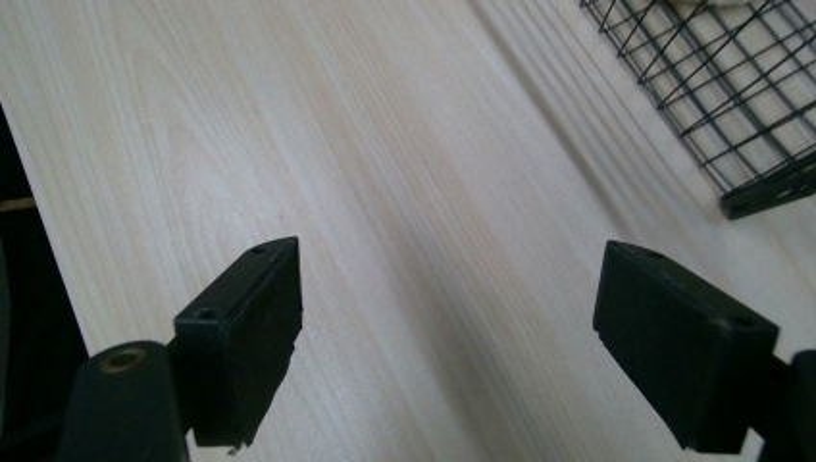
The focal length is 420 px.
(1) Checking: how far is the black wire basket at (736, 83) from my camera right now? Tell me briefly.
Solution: 15.9cm or so.
